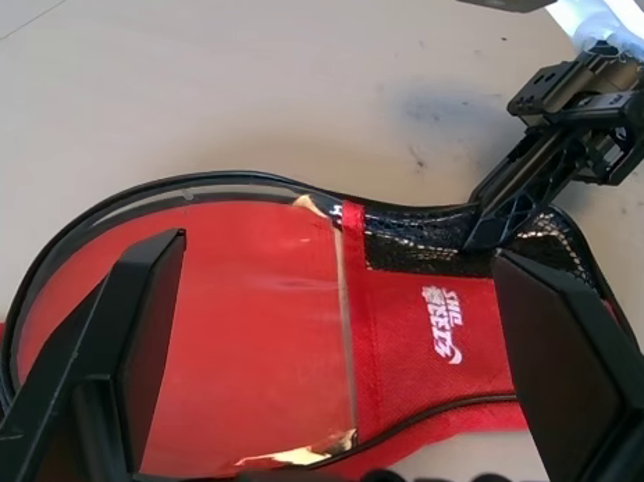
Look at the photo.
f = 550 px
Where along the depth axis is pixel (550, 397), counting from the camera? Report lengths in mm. The camera is 101 millimetres from pixel (550, 397).
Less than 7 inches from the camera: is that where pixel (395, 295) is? no
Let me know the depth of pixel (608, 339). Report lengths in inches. Approximately 3.6 inches.
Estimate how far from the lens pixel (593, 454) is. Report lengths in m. Estimated at 0.086 metres.
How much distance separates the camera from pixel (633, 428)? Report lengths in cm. I'd estimate 8.1 centimetres.
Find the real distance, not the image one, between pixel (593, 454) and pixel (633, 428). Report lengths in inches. Just about 0.3 inches.
